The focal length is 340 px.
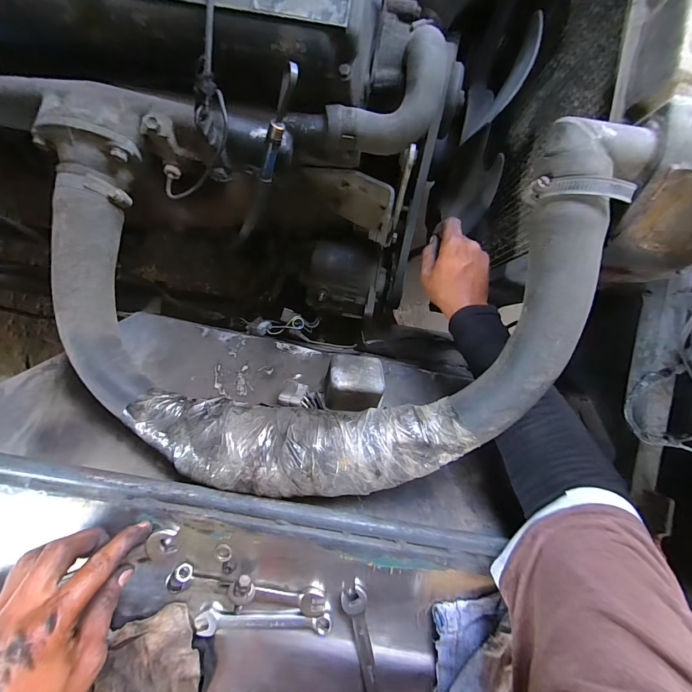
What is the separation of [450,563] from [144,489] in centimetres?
29.4

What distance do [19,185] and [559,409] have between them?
0.741 metres

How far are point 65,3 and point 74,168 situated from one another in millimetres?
142

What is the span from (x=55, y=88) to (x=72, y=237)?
14.8cm

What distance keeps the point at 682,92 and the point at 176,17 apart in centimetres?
42.2

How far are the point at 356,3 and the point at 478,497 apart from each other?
511 mm

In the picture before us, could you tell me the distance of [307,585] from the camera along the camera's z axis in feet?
1.098

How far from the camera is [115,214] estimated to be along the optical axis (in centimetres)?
36.0

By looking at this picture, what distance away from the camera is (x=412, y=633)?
33.4 centimetres

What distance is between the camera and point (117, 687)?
0.310 m

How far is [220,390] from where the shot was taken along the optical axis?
43.9cm

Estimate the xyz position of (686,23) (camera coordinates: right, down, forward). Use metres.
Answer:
(0.246, -0.234, 0.249)

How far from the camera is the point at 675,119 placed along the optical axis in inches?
9.79

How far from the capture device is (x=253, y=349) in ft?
1.611

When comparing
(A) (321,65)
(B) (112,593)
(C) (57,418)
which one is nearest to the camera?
(B) (112,593)

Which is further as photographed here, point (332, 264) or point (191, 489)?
point (332, 264)

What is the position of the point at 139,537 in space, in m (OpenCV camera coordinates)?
(-0.180, 0.167, 0.300)

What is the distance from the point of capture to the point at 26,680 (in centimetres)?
22.0

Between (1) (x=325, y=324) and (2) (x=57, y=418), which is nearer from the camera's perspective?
(2) (x=57, y=418)

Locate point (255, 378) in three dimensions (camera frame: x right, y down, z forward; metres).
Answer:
(-0.121, 0.044, 0.462)

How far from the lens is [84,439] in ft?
1.204

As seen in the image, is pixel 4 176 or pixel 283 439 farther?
pixel 4 176

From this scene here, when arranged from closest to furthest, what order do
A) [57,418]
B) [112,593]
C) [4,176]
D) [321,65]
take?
1. [112,593]
2. [321,65]
3. [57,418]
4. [4,176]
